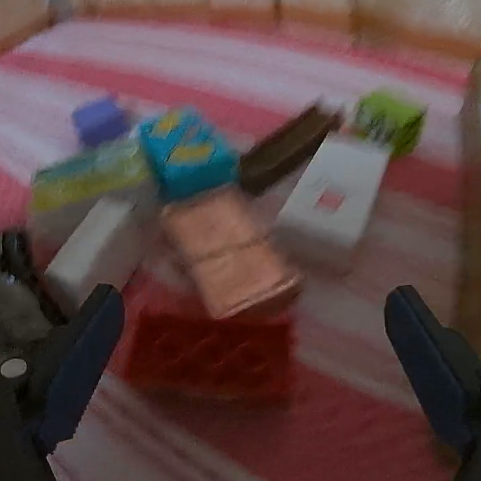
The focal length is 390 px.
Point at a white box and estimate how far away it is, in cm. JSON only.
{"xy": [323, 218], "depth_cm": 17.9}
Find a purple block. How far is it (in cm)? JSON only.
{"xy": [100, 122], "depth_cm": 26.7}
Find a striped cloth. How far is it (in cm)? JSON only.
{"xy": [340, 475], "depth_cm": 11.2}
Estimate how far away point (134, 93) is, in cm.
33.8
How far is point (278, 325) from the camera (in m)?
0.143
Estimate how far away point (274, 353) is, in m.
0.135
